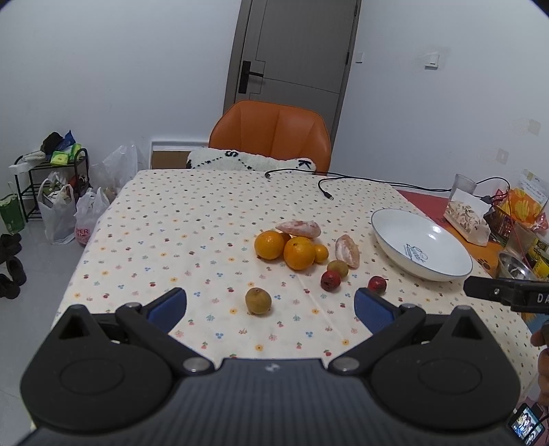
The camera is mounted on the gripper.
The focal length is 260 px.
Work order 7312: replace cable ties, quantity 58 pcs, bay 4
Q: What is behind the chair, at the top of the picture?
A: A grey door.
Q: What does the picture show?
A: A robot gripper's view of a speckled white table with fruit and vegetables and a white bowl on it, with a chair and a door behind.
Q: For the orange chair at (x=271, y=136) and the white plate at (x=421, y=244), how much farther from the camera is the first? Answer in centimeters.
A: approx. 56.7 cm
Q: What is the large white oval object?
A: It is a shallow bowl or basin.
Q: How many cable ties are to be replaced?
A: The work order lists 58 pcs.
